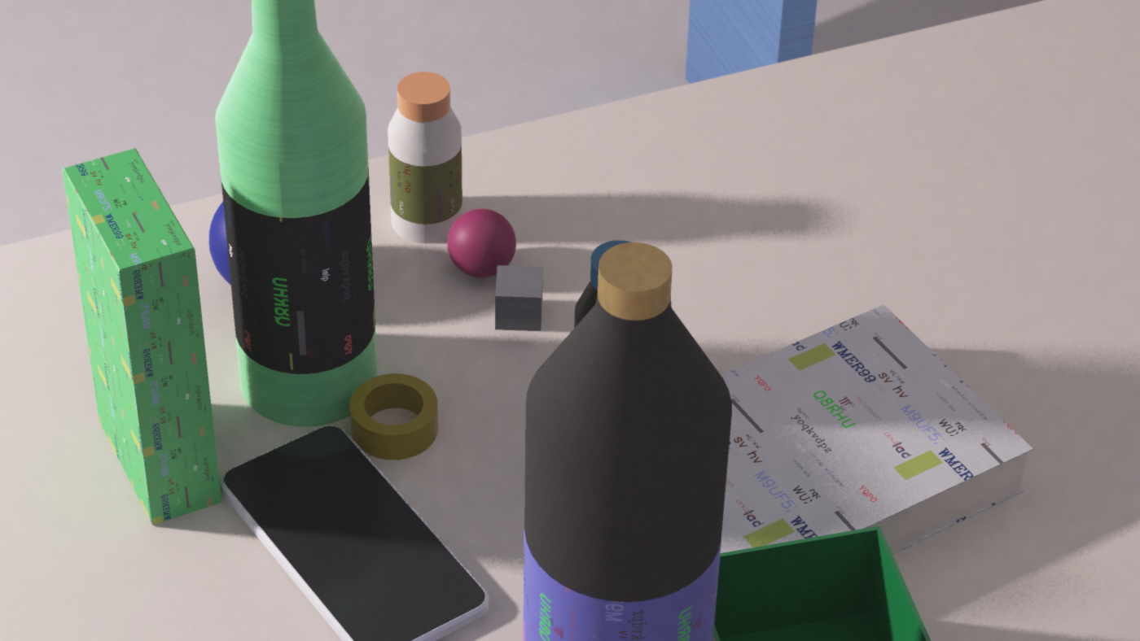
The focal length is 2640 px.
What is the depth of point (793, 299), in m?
1.52
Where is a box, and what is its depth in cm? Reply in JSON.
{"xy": [144, 333], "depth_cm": 129.2}
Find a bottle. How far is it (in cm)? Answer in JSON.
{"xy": [625, 468], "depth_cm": 109.1}
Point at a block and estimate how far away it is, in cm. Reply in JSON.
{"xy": [519, 298], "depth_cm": 147.9}
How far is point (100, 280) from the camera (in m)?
1.31
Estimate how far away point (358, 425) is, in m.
1.41
